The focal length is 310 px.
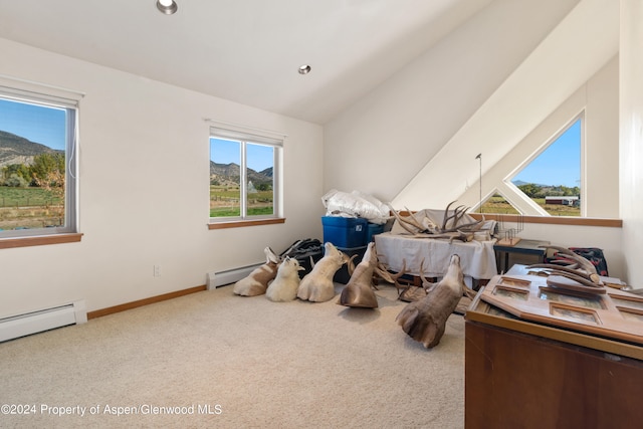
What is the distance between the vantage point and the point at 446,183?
5180mm

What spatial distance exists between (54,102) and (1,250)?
125cm

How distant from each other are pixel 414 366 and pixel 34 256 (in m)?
3.04

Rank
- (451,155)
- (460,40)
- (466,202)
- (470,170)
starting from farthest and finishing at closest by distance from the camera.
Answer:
(466,202)
(470,170)
(451,155)
(460,40)

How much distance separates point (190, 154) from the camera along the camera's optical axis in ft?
11.5

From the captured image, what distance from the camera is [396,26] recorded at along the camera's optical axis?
339cm

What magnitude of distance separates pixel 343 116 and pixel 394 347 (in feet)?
12.0

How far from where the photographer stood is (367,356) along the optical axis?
218 cm

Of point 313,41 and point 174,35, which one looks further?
point 313,41

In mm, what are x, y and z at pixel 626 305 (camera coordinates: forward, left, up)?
(800, -777, -233)

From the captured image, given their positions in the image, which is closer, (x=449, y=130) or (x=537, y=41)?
(x=537, y=41)

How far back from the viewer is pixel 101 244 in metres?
2.89

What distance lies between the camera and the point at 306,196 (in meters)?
5.00

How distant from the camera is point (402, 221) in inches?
158

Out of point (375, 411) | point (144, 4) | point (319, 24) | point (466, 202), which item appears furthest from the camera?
point (466, 202)

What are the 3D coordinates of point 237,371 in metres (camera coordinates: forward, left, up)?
(2.00, 0.53, -1.00)

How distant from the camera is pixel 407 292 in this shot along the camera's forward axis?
3465mm

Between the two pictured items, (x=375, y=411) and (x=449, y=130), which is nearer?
(x=375, y=411)

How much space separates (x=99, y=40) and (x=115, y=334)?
2401 millimetres

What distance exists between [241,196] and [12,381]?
2.80 meters

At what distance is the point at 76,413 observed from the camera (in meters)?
1.62

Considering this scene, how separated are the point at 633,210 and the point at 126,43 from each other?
4181 millimetres

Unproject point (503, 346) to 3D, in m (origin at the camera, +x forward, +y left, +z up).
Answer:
(0.74, -0.43, -0.31)
